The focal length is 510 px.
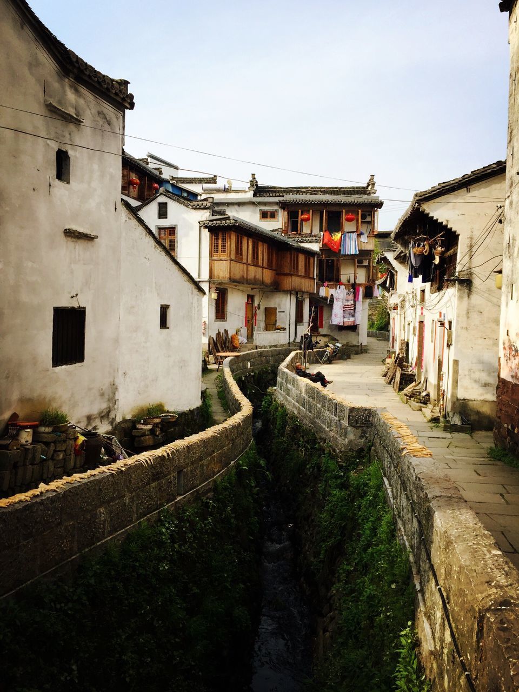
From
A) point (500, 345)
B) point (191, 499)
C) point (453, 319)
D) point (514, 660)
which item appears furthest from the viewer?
point (453, 319)

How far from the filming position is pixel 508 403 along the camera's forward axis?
31.3 ft

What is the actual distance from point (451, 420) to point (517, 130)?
6.53 meters

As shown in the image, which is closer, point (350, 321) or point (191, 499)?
point (191, 499)

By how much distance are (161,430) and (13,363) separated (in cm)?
499

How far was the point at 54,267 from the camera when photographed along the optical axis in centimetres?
931

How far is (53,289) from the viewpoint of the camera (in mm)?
9320

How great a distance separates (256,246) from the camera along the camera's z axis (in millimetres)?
30625

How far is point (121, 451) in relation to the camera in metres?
11.1

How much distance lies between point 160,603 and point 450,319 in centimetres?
1019

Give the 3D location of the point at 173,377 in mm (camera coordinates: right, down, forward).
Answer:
(-2371, 860, 14125)

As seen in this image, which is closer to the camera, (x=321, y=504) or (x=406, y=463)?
(x=406, y=463)

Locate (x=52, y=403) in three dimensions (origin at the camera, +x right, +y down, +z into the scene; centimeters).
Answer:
(-385, 106, 951)

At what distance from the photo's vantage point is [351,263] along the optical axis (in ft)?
130

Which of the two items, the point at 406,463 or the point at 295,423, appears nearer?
the point at 406,463

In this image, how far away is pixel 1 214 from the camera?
8.05m

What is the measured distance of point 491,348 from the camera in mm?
12469

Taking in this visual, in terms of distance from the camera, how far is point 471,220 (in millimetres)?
12492

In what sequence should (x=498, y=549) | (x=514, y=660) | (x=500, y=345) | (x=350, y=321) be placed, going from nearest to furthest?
(x=514, y=660) → (x=498, y=549) → (x=500, y=345) → (x=350, y=321)

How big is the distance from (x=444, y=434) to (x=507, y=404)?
252 cm

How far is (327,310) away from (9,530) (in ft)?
125

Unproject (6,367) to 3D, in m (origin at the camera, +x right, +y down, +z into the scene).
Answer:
(-4.15, 0.36, 8.38)

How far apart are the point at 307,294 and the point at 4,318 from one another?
31749 millimetres
